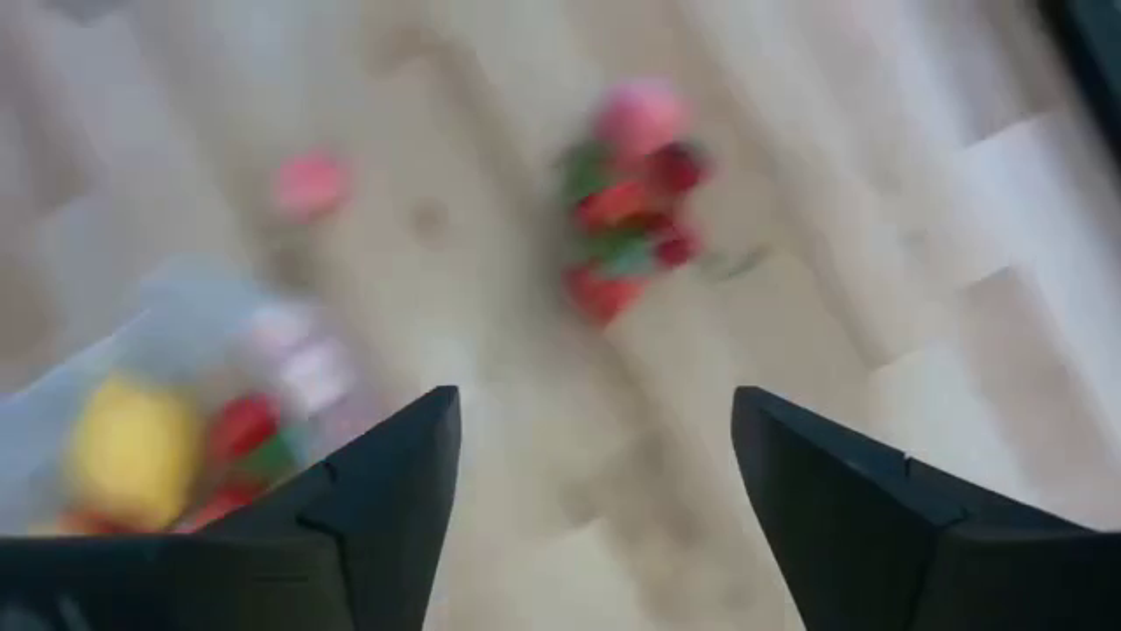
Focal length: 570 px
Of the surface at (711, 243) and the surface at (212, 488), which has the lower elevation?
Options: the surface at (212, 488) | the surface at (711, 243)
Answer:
the surface at (711, 243)
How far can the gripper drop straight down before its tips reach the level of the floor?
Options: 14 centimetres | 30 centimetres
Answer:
14 centimetres
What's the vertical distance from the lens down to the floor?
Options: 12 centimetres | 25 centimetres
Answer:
25 centimetres
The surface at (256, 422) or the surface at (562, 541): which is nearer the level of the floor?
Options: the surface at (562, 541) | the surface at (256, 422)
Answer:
the surface at (562, 541)
